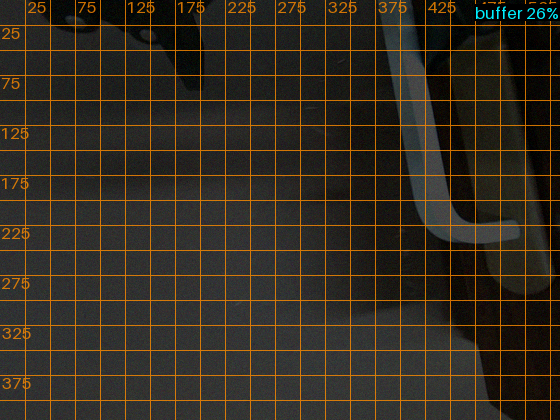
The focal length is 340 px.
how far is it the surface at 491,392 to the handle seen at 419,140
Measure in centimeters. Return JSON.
{"answer_cm": 14.0}
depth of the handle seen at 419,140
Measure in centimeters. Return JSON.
{"answer_cm": 12.3}
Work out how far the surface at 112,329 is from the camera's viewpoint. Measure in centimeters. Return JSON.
{"answer_cm": 23.9}
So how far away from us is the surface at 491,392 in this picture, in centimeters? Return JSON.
{"answer_cm": 17.1}
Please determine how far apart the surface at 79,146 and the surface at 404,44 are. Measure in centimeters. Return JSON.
{"answer_cm": 23.2}
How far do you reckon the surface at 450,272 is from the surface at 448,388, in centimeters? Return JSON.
{"answer_cm": 9.2}
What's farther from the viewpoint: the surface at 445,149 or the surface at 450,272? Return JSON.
{"answer": "surface at 450,272"}
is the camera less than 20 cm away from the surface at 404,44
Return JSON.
{"answer": true}
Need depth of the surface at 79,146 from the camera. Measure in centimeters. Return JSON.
{"answer_cm": 25.1}
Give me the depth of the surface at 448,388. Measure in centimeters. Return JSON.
{"answer_cm": 26.9}
